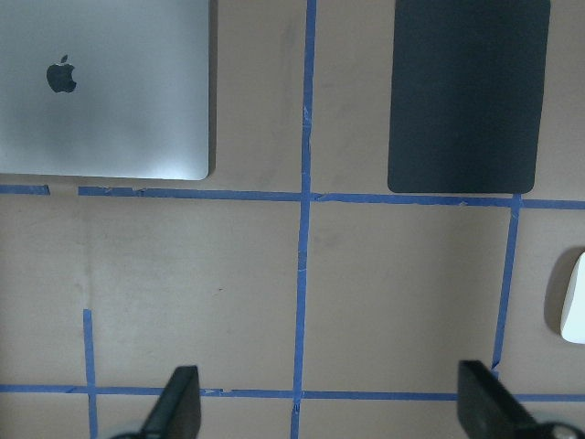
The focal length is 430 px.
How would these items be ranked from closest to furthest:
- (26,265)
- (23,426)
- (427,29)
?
(427,29), (26,265), (23,426)

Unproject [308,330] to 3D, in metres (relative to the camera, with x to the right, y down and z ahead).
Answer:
(0.016, 0.130, 0.497)

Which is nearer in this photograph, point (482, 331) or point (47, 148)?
point (47, 148)

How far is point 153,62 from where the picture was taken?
435 mm

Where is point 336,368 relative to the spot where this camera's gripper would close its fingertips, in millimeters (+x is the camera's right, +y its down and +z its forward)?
(39, 119, 346)

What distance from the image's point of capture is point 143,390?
50.7 centimetres

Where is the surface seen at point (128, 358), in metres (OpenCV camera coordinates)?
(-0.195, 0.163, 0.499)

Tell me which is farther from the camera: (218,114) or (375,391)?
(375,391)

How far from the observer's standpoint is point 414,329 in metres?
0.500

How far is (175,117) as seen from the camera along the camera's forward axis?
445 millimetres

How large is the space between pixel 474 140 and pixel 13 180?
1.651 feet

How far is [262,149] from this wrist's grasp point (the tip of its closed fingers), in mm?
332

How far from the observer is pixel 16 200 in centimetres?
46.5

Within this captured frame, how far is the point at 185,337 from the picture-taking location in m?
0.496

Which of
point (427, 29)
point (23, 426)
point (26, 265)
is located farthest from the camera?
point (23, 426)

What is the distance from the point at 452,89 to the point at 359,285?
0.236 metres

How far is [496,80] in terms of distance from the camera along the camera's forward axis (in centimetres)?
45.0

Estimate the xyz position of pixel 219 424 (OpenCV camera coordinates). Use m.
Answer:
(-0.091, 0.249, 0.516)

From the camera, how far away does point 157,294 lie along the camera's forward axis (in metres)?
0.486

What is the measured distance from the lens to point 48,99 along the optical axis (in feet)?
1.436

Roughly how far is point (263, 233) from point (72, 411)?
0.318m

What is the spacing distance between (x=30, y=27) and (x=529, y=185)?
21.70 inches

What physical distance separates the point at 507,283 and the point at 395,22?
0.317 metres

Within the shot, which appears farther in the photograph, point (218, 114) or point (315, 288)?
point (315, 288)

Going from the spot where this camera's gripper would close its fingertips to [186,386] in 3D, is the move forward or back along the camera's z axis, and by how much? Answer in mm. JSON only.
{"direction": "back", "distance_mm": 30}

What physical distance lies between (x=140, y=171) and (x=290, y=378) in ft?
0.962

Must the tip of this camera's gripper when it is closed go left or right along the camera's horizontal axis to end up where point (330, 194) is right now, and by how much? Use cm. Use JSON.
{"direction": "right", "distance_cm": 2.8}
